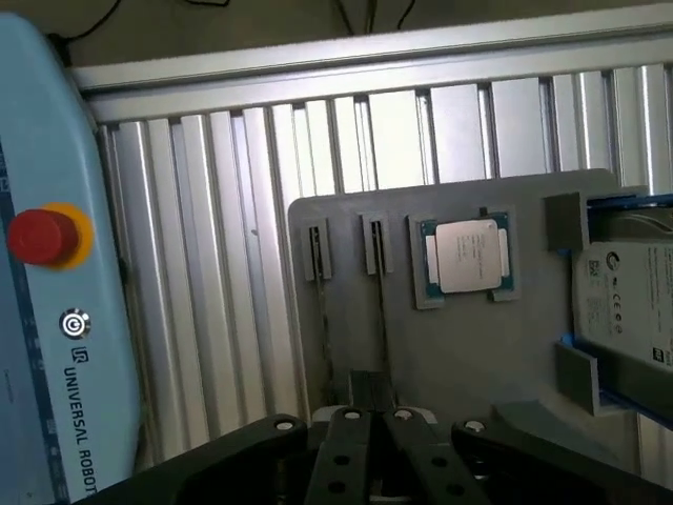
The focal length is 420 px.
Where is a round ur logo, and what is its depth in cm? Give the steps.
Position in the image: (74, 323)
Edge pixels: (75, 308), (75, 338)
Size in the image = 338 - 308 = 30 px
Real size: about 1.7 cm
Depth = focal length * real size / size in the image = 420 * 1.7 / 30 = 23.8 cm
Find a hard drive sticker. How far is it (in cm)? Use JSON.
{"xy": [631, 305], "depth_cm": 20.6}
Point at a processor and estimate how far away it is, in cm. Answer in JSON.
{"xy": [466, 256], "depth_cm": 24.7}
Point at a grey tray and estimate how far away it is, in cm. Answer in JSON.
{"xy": [473, 358], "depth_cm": 26.4}
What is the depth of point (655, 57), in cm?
26.1
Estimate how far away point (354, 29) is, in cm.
108.6
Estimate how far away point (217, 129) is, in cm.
26.4
